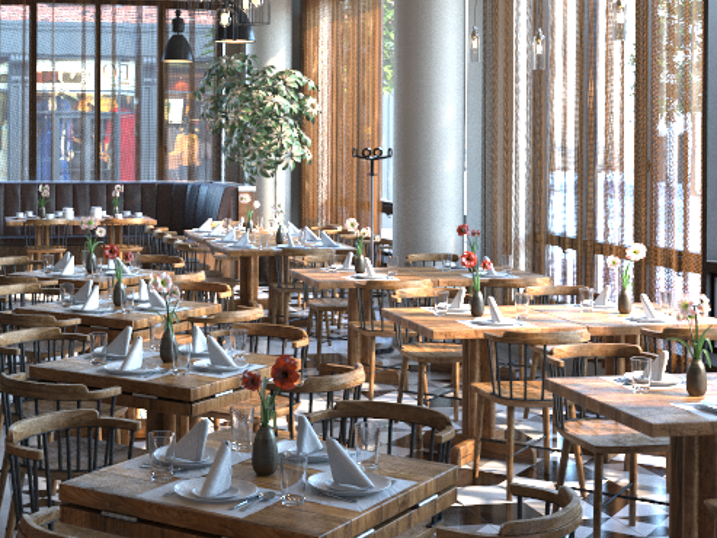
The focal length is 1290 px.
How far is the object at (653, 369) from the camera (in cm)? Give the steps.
Endpoints: (612, 378), (685, 376)
Physical span ≈ 29.5 cm
Span in the image = √((685 - 612)² + (378 - 376)²) = 73 px
Depth = focal length × physical span / span in the image = 1290 × 29.5 / 73 = 521.3 cm
